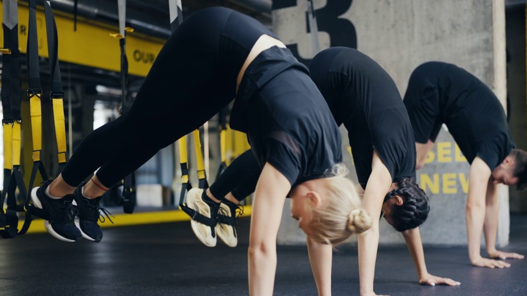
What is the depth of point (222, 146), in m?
3.373
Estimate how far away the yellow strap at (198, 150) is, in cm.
284.8
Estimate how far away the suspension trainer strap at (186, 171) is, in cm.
281.1
